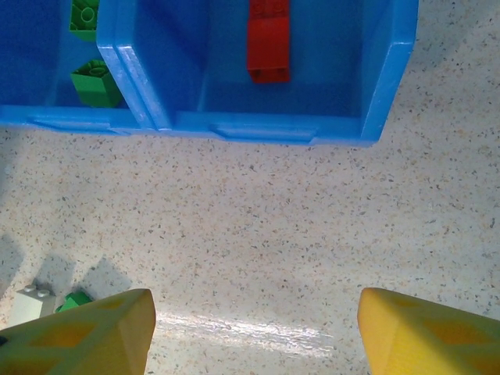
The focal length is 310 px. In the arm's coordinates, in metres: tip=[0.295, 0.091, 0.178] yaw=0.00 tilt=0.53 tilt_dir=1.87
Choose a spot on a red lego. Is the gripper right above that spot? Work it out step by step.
Red lego: at (268, 38)
Where the gripper would land: (288, 240)
Offset right in the picture ≈ -0.010 m
Offset up in the picture ≈ 0.154 m
Picture right, in the arm's axes = (cos(yaw), sin(yaw)) = (cos(0.00), sin(0.00)) = (1.000, 0.000)
Picture up, in the arm's axes = (-sin(yaw), cos(yaw)) = (0.000, 1.000)
Move = offset right × picture right + offset up × picture up = -0.010 × (1.000, 0.000) + 0.154 × (0.000, 1.000) = (-0.010, 0.154) m
New position = tip + move = (0.295, 0.091) + (-0.010, 0.154) = (0.285, 0.245) m
Distance to move = √((-0.010)² + 0.154²) = 0.154 m
Lined up (within 0.02 m)? 0.154 ≥ 0.02, so no
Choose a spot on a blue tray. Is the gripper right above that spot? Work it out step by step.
Blue tray: at (258, 131)
Where the gripper would land: (288, 240)
Offset right in the picture ≈ -0.016 m
Offset up in the picture ≈ 0.081 m
Picture right, in the arm's axes = (cos(yaw), sin(yaw)) = (cos(0.00), sin(0.00)) = (1.000, 0.000)
Picture up, in the arm's axes = (-sin(yaw), cos(yaw)) = (0.000, 1.000)
Move = offset right × picture right + offset up × picture up = -0.016 × (1.000, 0.000) + 0.081 × (0.000, 1.000) = (-0.016, 0.081) m
New position = tip + move = (0.295, 0.091) + (-0.016, 0.081) = (0.279, 0.172) m
Distance to move = √((-0.016)² + 0.081²) = 0.083 m
Lined up (within 0.02 m)? 0.083 ≥ 0.02, so no
